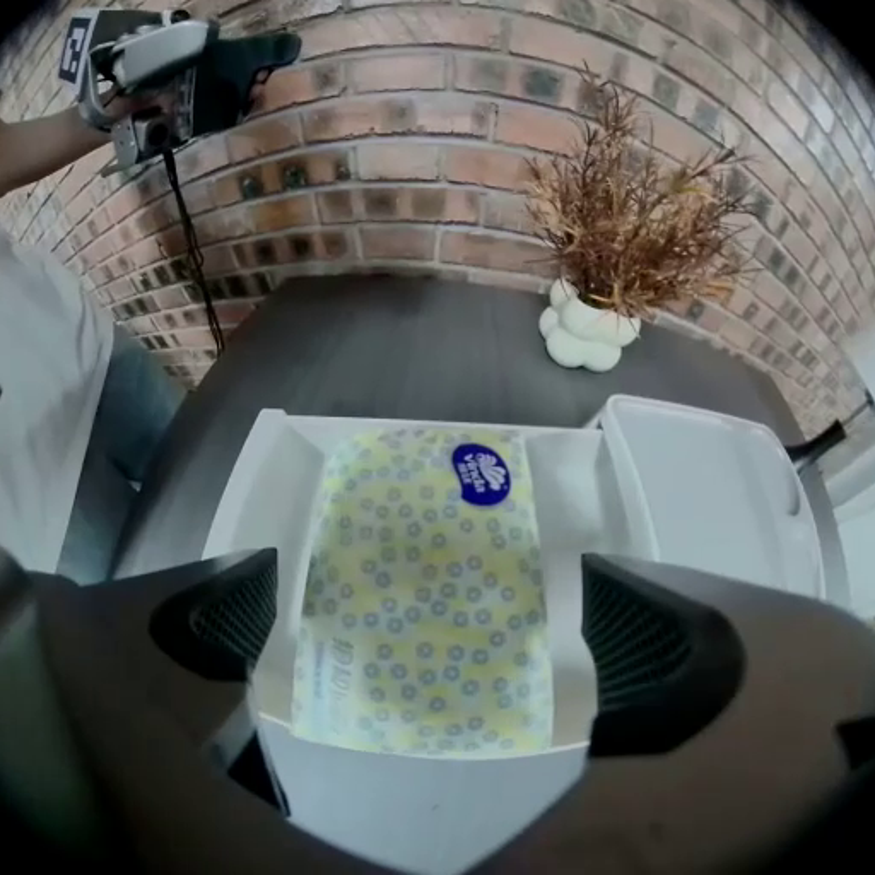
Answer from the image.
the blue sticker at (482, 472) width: 2.0 cm
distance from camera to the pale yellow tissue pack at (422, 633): 7.1 cm
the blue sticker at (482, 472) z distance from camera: 10.2 cm
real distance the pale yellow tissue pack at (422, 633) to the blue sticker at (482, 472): 6.3 cm
